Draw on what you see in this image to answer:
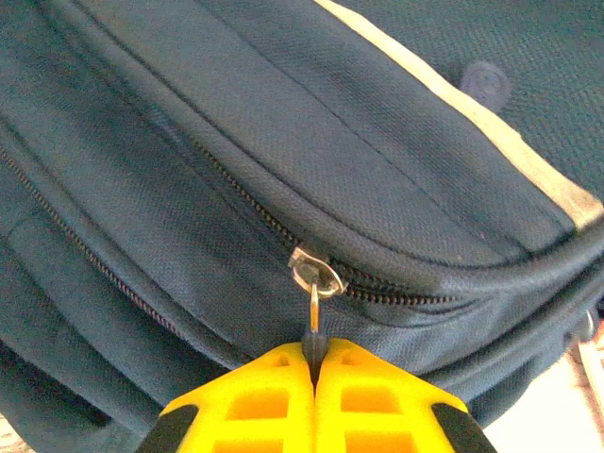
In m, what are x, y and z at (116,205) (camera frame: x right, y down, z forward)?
(-0.050, -0.006, 0.097)

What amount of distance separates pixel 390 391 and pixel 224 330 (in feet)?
0.148

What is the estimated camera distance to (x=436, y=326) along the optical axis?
0.095 meters

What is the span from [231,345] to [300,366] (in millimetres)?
26

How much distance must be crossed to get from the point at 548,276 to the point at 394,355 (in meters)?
0.042

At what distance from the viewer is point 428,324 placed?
93 mm

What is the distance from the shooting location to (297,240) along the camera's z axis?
0.282 ft

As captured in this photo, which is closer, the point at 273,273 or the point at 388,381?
the point at 388,381

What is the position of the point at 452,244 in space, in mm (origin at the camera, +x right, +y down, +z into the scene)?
(33, 4, 83)

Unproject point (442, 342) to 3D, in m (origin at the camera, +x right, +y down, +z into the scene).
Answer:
(0.037, 0.031, 0.101)

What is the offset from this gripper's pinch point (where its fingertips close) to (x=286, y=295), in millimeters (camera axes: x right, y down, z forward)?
(-7, -17, 2)

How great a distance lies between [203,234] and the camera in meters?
0.097

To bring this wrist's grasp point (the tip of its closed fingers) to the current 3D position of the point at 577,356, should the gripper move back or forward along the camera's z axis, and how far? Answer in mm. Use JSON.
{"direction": "forward", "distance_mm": 189}

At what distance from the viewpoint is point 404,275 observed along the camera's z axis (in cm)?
7.9

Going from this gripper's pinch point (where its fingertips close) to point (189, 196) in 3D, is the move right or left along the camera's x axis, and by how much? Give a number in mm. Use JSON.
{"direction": "left", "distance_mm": 33}

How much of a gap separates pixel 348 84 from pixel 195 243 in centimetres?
5.7

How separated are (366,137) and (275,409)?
65 mm

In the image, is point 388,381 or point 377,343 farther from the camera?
point 377,343

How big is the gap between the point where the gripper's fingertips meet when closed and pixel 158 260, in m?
0.048

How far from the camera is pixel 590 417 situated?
27.0 cm

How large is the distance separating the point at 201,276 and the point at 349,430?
0.054 meters

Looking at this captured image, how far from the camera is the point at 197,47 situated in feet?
0.312

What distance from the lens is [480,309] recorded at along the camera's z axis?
3.86 inches

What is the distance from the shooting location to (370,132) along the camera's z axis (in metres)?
0.093
